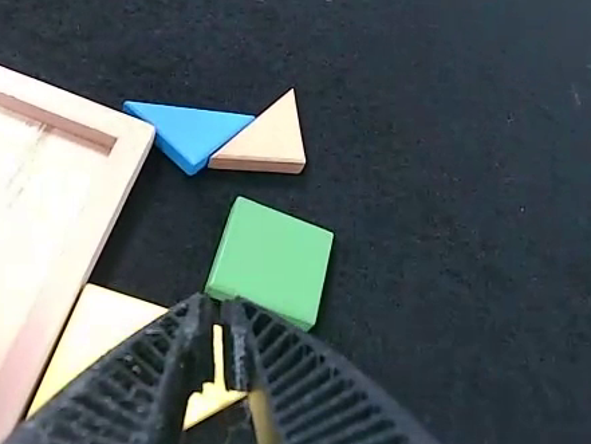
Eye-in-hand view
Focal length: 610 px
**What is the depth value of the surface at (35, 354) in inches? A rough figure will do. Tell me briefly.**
Approximately 6 in.

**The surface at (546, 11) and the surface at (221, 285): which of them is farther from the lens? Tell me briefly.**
That's the surface at (546, 11).

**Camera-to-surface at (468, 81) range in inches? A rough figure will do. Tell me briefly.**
10 in.

